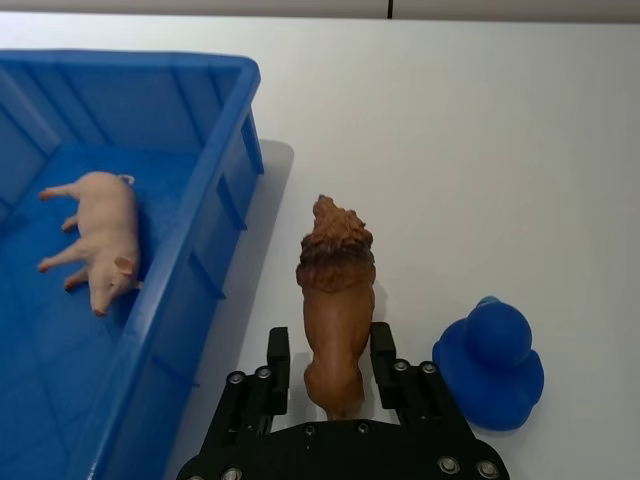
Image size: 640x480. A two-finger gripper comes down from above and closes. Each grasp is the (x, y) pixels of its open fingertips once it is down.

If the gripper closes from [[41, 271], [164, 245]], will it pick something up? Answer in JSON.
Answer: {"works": true}

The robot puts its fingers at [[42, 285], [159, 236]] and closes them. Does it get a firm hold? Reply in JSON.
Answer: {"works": true}

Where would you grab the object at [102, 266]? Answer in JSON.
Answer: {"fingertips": [[32, 277], [166, 222]]}

